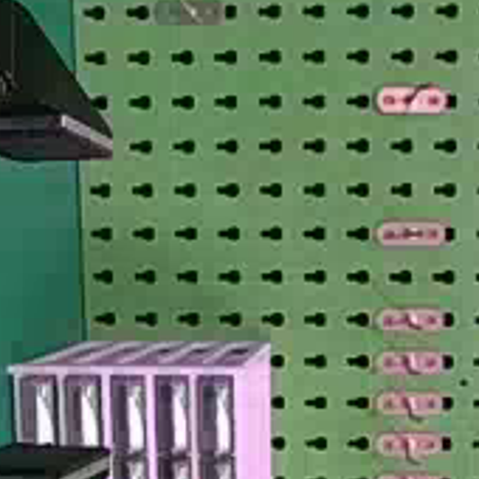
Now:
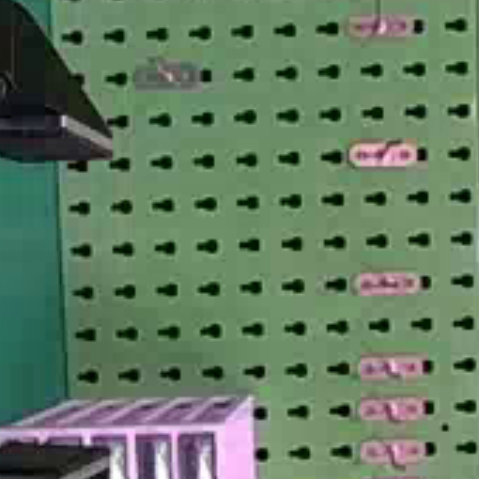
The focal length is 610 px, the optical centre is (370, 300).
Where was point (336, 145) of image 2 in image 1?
[363, 88]
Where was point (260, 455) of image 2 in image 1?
[277, 402]
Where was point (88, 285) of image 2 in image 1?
[107, 226]
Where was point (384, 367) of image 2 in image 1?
[404, 319]
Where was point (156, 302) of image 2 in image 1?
[175, 246]
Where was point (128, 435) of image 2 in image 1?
[146, 375]
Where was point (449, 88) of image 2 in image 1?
out of view
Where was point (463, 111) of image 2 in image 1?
out of view
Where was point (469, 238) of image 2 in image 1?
out of view
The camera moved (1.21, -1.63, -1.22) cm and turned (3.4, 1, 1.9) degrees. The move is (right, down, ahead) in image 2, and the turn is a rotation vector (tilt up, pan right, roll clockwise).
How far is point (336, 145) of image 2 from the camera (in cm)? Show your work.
Same point in image 1: (363, 88)
Lens distortion: small
Without the rotation = (363, 88) rotated by (-3.4, -1, -1.9) degrees = (346, 128)
Disparity in y = 128 − 145 = -17 px
Pixels from centre = 128 − 300 = -172 px
Depth = (focal length × move down − pixels from centre × move ahead) / disparity = (610 × (-1.63) − (-172) × (-1.22)) / (-17) = (-994.3 − 209.84) / (-17) = -1204.14 / (-17) = 70.8 cm
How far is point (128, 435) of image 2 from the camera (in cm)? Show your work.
Same point in image 1: (146, 375)
Lens distortion: small
Without the rotation = (146, 375) rotated by (-3.4, -1, -1.9) degrees = (135, 420)
Disparity in y = 420 − 435 = -15 px
Pixels from centre = 420 − 300 = 120 px
Depth = (focal length × move down − pixels from centre × move ahead) / disparity = (610 × (-1.63) − 120 × (-1.22)) / (-15) = (-994.3 − (-146.4)) / (-15) = -847.9 / (-15) = 56.5 cm
